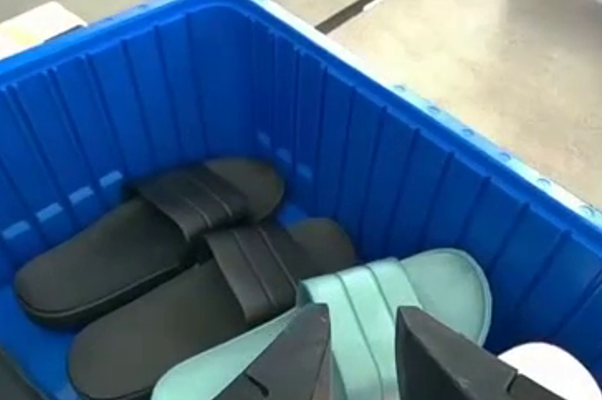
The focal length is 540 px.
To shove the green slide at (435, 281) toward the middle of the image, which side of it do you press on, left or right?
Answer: right
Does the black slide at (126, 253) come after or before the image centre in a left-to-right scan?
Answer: before
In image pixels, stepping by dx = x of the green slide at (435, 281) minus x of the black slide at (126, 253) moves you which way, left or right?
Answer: right
